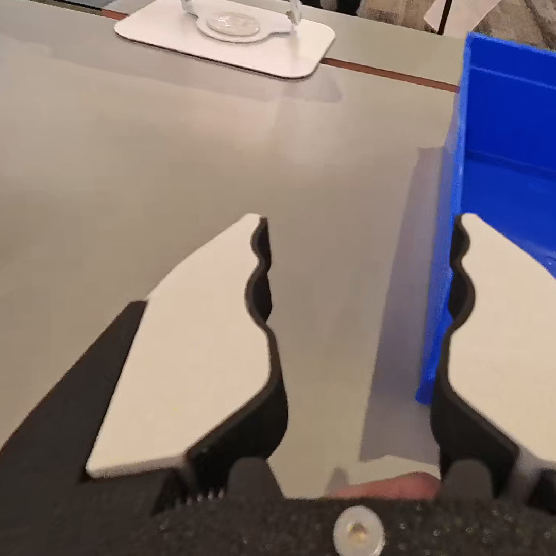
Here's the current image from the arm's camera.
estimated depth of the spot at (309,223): 31 cm
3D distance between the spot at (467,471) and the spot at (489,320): 3 cm
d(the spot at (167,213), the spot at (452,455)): 28 cm
